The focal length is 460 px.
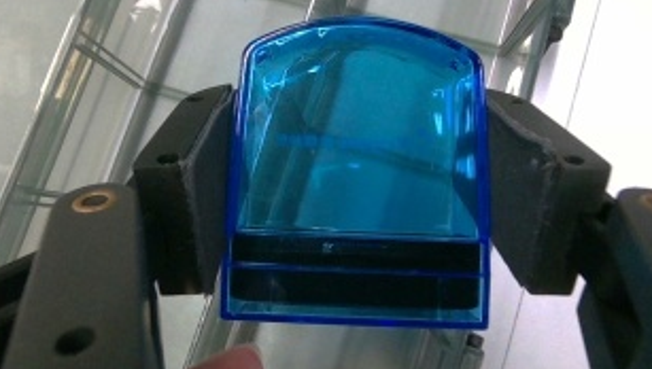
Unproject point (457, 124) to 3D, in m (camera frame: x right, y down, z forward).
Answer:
(0.026, -0.012, 0.089)

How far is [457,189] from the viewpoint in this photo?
87 millimetres

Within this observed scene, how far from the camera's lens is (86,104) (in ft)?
0.571

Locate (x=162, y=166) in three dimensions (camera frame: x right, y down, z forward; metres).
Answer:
(-0.026, -0.003, 0.072)

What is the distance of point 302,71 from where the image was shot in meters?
0.090

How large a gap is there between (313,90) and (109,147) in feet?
0.371

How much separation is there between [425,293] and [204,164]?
0.046 meters

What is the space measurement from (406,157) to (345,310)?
3.1cm

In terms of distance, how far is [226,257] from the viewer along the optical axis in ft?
0.278

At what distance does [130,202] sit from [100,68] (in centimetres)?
12.7

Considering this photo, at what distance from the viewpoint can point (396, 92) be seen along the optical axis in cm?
9.0

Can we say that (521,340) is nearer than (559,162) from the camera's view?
No

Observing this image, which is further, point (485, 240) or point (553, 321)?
point (553, 321)

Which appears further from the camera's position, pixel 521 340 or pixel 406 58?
pixel 521 340

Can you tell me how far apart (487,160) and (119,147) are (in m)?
0.136

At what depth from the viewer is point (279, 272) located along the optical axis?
0.274 ft

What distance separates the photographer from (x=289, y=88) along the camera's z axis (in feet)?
0.295

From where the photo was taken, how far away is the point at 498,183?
92 mm

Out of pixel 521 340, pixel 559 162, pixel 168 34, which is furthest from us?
pixel 168 34

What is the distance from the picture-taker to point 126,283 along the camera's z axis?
5.8cm

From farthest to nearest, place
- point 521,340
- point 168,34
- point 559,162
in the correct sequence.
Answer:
point 168,34, point 521,340, point 559,162

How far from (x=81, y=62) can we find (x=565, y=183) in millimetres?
147

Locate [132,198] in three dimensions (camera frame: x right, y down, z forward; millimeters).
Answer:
(-31, 2, 73)
